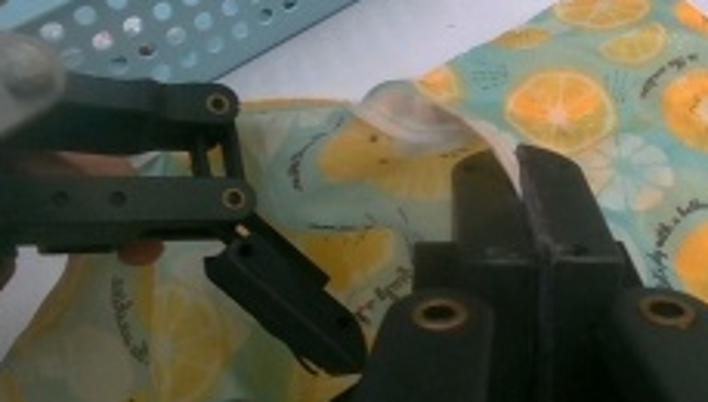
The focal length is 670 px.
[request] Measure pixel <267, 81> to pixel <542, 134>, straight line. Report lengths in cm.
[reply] 15
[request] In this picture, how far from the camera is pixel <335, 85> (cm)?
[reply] 35
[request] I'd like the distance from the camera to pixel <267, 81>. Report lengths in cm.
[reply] 36
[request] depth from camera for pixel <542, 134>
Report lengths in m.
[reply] 0.30
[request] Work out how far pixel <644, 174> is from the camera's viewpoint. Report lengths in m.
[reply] 0.27
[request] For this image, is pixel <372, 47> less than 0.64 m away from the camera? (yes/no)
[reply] yes
